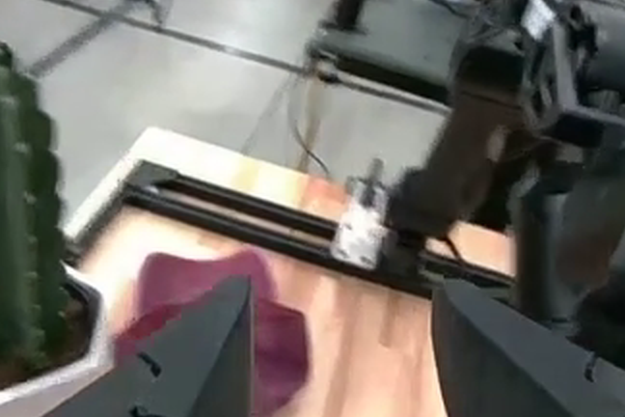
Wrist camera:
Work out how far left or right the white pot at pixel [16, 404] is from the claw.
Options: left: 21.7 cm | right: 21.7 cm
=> left: 21.7 cm
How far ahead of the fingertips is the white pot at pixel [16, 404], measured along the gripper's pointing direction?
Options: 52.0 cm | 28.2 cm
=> 28.2 cm
